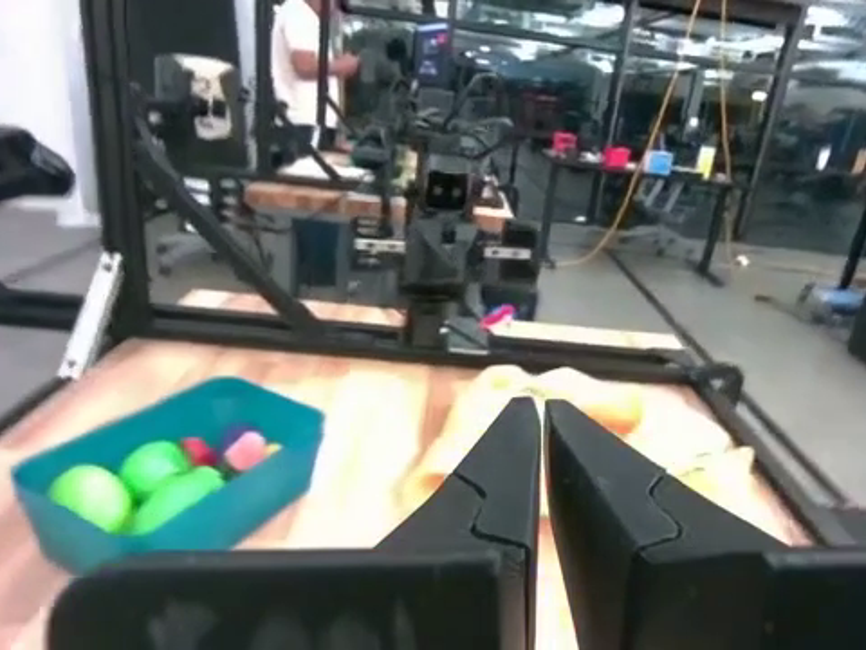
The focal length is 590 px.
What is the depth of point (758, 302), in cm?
423.7
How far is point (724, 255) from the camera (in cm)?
507.3
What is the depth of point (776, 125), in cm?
463.9
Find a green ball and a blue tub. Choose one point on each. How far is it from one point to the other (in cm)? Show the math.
Green ball: pixel (87, 490), depth ≈ 39.4 cm
Blue tub: pixel (222, 403), depth ≈ 53.3 cm
Difference across the image ≈ 4.9 cm
Depth difference = 53.3 − 39.4 = 13.9 cm
Total distance = √(difference across the image² + depth difference²) = √(4.9² + 13.9²) = 14.7 cm
